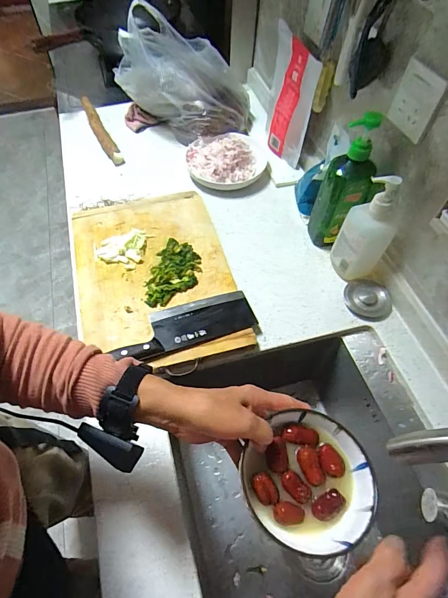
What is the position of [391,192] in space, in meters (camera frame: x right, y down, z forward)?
(0.255, -0.161, 0.571)

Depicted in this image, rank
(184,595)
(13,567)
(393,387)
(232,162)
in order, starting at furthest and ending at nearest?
(232,162) → (393,387) → (184,595) → (13,567)

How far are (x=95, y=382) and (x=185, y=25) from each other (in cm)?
139.3

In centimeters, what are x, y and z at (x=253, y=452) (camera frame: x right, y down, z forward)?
(3.0, 17.3, 38.0)

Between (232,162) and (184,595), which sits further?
(232,162)

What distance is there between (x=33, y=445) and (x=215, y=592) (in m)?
0.42

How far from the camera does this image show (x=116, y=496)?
0.47 m

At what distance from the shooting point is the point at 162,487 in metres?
0.48

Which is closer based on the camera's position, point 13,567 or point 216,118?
point 13,567

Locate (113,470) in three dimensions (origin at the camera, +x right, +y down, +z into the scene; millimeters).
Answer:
(-165, 255, 483)

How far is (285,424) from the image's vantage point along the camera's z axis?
40.2cm

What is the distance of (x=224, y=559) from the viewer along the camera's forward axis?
613 mm

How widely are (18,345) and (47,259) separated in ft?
4.88

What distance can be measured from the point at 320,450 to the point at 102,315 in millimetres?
417

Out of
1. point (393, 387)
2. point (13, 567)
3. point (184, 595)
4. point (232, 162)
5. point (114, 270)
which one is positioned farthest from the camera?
point (232, 162)

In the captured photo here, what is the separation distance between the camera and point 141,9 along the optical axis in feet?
2.55

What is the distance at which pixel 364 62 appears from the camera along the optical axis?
1.996 ft

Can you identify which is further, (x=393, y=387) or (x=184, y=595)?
(x=393, y=387)

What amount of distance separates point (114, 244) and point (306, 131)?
1.640 feet

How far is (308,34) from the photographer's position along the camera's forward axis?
29.57 inches

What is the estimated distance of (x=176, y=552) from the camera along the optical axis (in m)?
0.44

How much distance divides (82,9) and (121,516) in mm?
1851

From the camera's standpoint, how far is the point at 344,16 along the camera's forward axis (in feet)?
2.07
